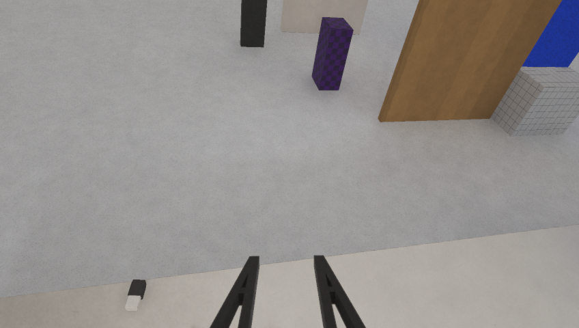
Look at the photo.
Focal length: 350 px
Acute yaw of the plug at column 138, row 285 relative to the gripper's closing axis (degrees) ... 88
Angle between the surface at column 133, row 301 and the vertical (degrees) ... 90
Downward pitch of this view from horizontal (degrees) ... 42
